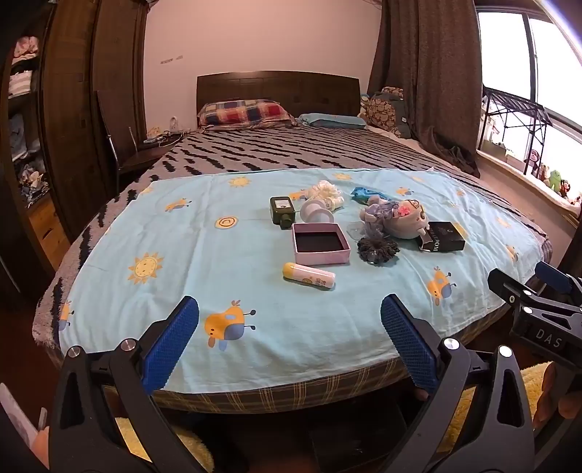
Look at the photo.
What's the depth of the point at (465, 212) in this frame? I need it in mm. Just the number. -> 479
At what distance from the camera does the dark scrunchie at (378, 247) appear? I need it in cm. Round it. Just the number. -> 32
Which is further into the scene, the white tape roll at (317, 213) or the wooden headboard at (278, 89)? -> wooden headboard
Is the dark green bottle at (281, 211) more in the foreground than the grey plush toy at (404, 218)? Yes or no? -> No
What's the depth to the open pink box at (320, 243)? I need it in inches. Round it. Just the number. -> 13
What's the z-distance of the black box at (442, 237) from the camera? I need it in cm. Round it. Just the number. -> 32
